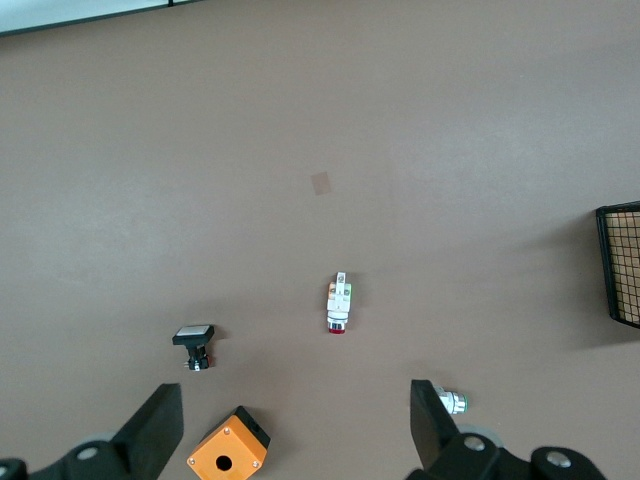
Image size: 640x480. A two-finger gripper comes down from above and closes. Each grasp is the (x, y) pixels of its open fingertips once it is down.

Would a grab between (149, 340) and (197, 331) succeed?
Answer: No

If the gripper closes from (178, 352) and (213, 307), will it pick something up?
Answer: No

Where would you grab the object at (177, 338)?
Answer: [[183, 322], [204, 373]]

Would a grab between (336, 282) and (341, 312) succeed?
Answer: No

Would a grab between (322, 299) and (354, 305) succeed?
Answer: Yes

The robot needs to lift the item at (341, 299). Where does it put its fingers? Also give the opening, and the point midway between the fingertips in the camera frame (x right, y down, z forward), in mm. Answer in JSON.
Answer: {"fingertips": [[321, 300], [356, 302]], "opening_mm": 48, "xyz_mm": [22, 80, 544]}

